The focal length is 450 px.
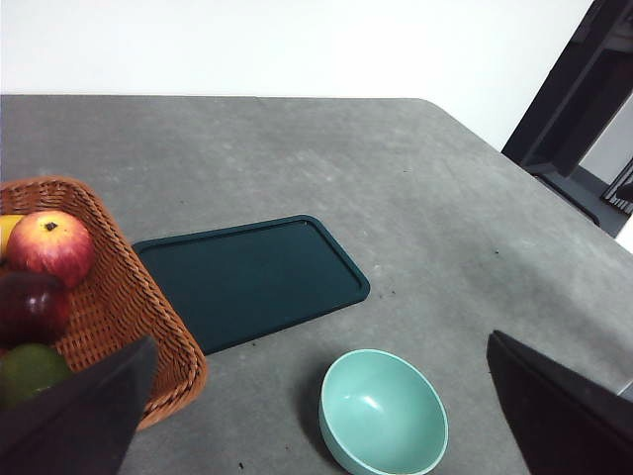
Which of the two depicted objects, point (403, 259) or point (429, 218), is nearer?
point (403, 259)

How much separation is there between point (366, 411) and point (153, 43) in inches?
25.74

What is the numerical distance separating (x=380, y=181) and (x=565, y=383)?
0.744 m

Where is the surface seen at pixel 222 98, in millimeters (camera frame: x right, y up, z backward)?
(-196, 269, -868)

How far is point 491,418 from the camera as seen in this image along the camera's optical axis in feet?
1.655

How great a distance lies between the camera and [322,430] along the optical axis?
400 mm

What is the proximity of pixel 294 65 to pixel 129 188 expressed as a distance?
0.480 meters

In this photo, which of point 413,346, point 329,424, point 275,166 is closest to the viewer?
point 329,424

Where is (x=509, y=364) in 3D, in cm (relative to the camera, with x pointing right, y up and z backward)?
(4.4, -3.0, -10.8)

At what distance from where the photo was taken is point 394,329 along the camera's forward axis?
557mm

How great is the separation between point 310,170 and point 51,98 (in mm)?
413

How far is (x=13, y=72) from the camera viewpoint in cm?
65.2

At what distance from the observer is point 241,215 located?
2.059 ft

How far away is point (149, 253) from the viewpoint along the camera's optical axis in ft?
1.705

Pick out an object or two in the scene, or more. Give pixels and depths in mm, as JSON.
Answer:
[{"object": "bowl", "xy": [383, 413], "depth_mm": 452}]

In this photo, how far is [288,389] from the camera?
45.1 cm

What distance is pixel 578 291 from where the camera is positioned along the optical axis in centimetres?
75.0
